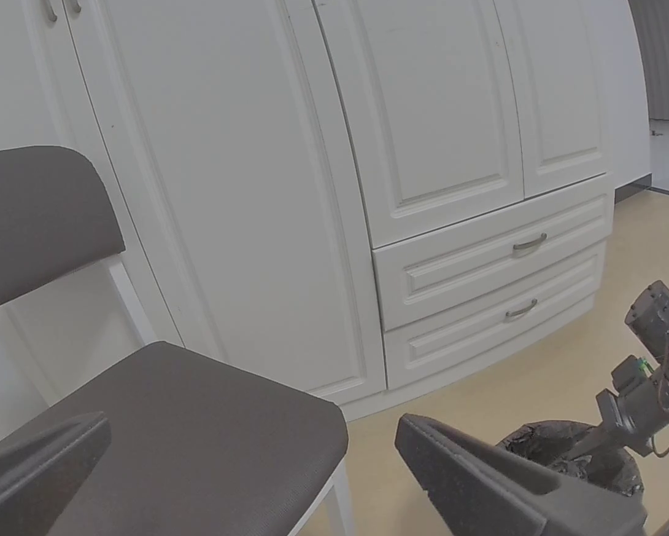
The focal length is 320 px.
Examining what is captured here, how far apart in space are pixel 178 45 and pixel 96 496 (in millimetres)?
603

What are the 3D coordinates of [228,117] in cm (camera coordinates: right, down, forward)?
(-16.0, -24.2, 45.8)

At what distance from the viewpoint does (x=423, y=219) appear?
631mm

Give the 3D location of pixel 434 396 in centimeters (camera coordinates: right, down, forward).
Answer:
(27.3, 33.4, 82.2)

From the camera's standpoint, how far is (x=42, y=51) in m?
0.310

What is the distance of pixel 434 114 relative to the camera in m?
0.569

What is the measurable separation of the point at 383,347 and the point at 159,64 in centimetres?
69.6

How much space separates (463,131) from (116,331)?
0.783 m

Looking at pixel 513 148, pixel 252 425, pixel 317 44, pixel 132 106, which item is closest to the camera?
pixel 252 425

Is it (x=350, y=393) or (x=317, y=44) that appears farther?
(x=350, y=393)

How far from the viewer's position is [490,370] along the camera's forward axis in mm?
864

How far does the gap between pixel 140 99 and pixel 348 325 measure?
1.863ft

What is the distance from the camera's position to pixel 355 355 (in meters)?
0.697

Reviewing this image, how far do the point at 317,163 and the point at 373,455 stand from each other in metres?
0.638

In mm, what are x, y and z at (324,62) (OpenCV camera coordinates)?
(-2, -337, 476)

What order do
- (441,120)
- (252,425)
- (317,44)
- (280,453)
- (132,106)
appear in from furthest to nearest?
(441,120), (317,44), (132,106), (252,425), (280,453)

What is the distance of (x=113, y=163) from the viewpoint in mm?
418

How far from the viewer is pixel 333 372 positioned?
2.285 ft

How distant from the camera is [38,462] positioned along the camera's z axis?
4.6cm

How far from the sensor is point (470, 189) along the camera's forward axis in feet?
2.120

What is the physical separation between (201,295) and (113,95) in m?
0.381

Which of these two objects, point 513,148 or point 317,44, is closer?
point 317,44

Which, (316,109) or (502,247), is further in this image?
(502,247)
